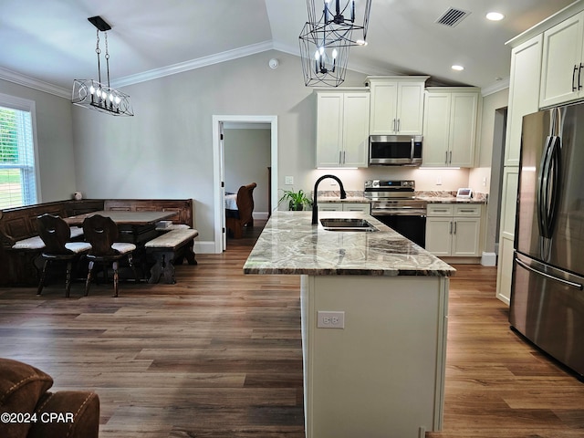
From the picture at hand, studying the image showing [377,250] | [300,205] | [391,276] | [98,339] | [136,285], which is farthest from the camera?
[300,205]

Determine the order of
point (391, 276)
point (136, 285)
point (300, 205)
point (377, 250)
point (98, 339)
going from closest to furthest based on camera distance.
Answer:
point (391, 276) < point (377, 250) < point (98, 339) < point (136, 285) < point (300, 205)

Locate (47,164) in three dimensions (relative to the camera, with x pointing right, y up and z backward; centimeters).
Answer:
(-338, 75, -518)

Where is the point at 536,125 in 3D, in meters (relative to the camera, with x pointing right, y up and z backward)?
(1.80, 0.69, -2.75)

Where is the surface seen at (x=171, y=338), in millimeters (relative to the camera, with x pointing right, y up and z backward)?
(-954, -947, -2949)

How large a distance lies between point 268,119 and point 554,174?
4.07 meters

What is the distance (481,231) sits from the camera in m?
5.25

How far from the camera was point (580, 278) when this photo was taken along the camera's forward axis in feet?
7.66

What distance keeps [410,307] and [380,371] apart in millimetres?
334

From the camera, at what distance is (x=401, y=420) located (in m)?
1.75

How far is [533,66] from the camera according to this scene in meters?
3.01

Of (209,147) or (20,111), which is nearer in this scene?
(20,111)

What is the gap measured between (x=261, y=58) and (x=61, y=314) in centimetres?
432

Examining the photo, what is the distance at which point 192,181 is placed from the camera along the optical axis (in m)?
5.91

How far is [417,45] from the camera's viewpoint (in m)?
4.38

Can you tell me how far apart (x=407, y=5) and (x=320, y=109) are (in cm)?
203

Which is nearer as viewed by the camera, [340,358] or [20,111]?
[340,358]

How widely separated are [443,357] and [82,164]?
5.95 metres

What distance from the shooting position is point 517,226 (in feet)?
9.80

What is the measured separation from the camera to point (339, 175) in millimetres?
5797

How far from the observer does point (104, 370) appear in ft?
8.09

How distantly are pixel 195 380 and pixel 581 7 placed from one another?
347 centimetres

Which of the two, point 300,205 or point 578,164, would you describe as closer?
point 578,164
